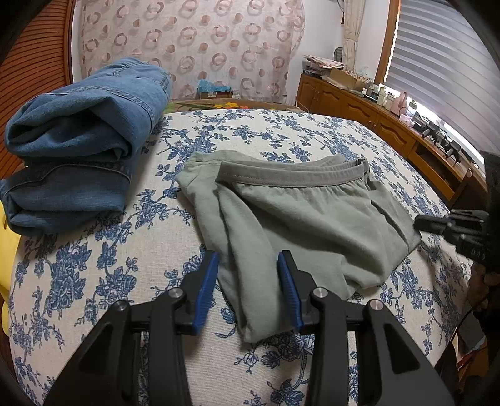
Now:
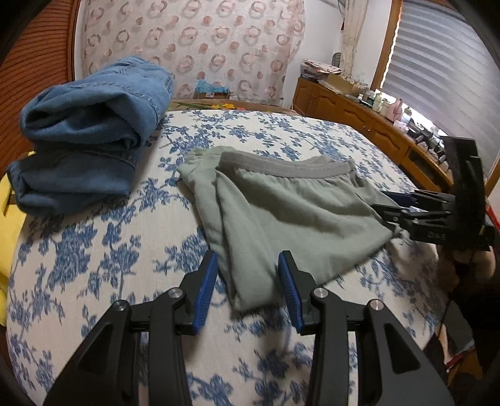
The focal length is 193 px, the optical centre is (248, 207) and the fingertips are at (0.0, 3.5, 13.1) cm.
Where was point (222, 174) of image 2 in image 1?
[222, 186]
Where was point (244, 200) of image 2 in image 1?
[251, 215]
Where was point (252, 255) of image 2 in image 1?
[260, 278]
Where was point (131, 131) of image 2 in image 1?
[120, 139]
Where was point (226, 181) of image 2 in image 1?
[228, 194]
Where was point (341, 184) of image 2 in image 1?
[356, 190]
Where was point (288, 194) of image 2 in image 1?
[299, 206]
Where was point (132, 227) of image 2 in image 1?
[128, 248]
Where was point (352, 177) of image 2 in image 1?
[365, 180]
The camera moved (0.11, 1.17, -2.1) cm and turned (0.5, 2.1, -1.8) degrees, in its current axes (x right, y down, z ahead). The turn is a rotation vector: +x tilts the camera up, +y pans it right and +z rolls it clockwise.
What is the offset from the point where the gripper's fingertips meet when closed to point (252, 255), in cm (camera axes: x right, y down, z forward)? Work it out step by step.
Match in image 1: (260, 278)
Lens distortion: too large to triangulate
Depth ≈ 12.4 cm
Right of the camera = (x - centre x) · depth / focal length = (252 - 248) · 12.4 / 193 = 0.3 cm
Down from the camera = (y - centre y) · depth / focal length = (255 - 207) · 12.4 / 193 = 3.1 cm
Offset = (right, down, depth) - fingertips = (0.3, 3.1, 12.4) - (0.0, 3.5, 13.1) = (0.3, -0.4, -0.7) cm
Would closing now pinch that exact spot? yes
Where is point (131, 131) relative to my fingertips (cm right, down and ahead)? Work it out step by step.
Match in image 1: (120, 139)
Lens distortion: noticeable, but triangulation still works here
Corrected for the turn = (120, 139) rotated by (-0.5, -2.1, 1.8) degrees = (112, 135)
Shift in x = 112 - 131 = -19 px
Pixels from centre = 112 - 248 = -136 px
Depth = (focal length · move right - pixels from centre · move ahead) / shift = (193 · 0.11 - (-136) · (-2.1)) / (-19) = (21.23 - 285.6) / (-19) = -264.37 / (-19) = 13.9 cm
Right of the camera ≈ -10.5 cm
Down from the camera ≈ -6.8 cm
Offset = (right, down, depth) - fingertips = (-10.5, -6.8, 13.9) - (0.0, 3.5, 13.1) = (-10.5, -10.3, 0.8) cm
Would closing now pinch that exact spot? no
